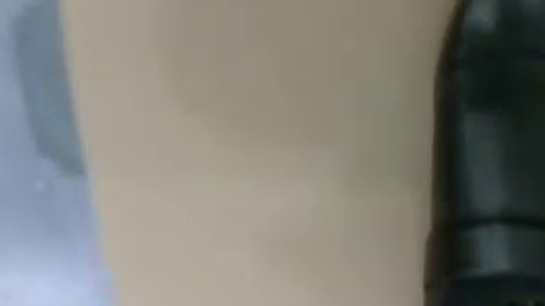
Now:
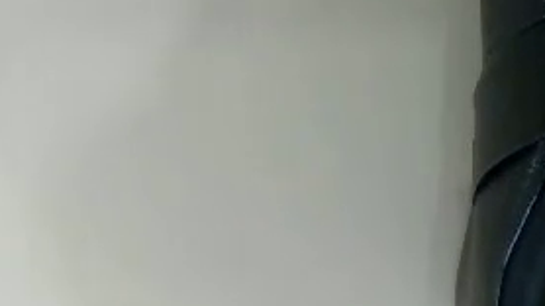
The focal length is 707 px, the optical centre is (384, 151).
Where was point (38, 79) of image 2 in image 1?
[195, 201]
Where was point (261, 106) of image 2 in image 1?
[321, 226]
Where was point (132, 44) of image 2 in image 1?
[252, 188]
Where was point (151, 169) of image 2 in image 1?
[257, 253]
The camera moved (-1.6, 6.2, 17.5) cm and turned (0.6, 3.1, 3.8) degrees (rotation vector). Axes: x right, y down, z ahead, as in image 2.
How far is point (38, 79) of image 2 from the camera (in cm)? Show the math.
Same point in image 1: (195, 201)
Lens distortion: too large to triangulate
Depth by eye ≈ 20.3 cm
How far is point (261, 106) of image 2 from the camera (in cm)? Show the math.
Same point in image 1: (321, 226)
Lens distortion: small
With the camera's turn undone = (321, 226) rotated by (-0.6, -3.1, -3.8) degrees = (288, 239)
Shift in y = 239 - 106 = 133 px
Pixels from centre = 239 - 151 = 88 px
Depth = (focal length × move down - pixels from centre × move ahead) / shift = (707 × 6.2 - 88 × 17.5) / 133 = (4383.4 - 1540) / 133 = 2843.4 / 133 = 21.4 cm
